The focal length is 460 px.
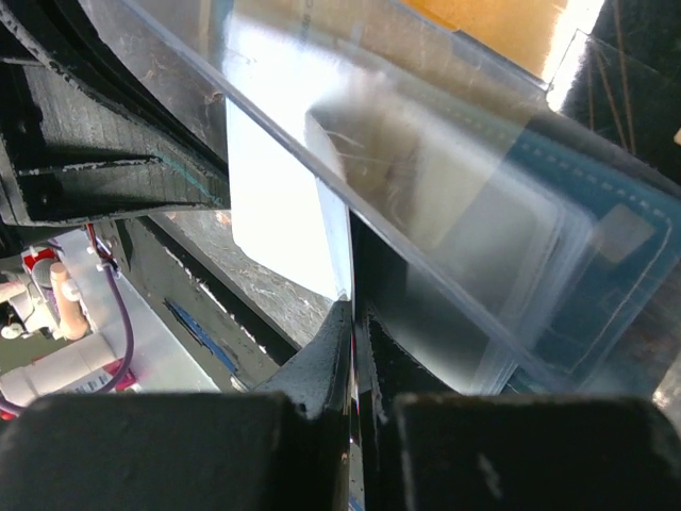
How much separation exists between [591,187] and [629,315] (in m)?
0.032

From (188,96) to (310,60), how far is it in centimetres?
9.9

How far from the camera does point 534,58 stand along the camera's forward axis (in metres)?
0.094

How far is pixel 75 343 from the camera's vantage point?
820 mm

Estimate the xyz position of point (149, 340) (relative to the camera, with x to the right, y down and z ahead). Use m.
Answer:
(-0.211, 0.094, 0.515)

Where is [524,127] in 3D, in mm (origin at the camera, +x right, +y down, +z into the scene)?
(41, -29, 101)

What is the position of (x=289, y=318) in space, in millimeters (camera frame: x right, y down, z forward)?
(-26, 33, 239)

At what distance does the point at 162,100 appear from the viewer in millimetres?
240

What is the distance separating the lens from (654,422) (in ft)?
0.102

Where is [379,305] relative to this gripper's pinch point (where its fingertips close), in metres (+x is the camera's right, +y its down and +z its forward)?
(0.009, 0.001, 0.020)

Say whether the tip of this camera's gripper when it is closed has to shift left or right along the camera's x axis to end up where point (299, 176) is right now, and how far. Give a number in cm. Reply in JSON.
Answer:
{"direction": "left", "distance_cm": 2.0}

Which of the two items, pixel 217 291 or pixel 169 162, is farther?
pixel 217 291

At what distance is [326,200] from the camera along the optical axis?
162 mm

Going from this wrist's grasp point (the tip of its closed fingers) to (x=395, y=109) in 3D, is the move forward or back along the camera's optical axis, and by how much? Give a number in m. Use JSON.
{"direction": "back", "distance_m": 0.024}

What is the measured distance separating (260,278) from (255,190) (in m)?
0.069

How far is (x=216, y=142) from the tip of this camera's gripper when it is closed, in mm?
116

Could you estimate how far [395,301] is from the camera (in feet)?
0.531

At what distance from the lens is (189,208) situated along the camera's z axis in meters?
0.203

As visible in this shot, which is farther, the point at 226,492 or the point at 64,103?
the point at 64,103

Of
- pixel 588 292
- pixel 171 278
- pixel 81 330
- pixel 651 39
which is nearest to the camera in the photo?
pixel 651 39

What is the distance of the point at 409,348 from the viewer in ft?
0.547

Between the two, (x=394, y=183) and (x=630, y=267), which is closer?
(x=630, y=267)

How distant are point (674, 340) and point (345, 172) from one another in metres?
0.099

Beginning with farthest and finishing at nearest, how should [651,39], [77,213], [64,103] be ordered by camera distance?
[77,213], [64,103], [651,39]

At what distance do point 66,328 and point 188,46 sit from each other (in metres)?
0.915

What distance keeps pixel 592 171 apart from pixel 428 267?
55 millimetres

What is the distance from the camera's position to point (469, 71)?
10.6 centimetres
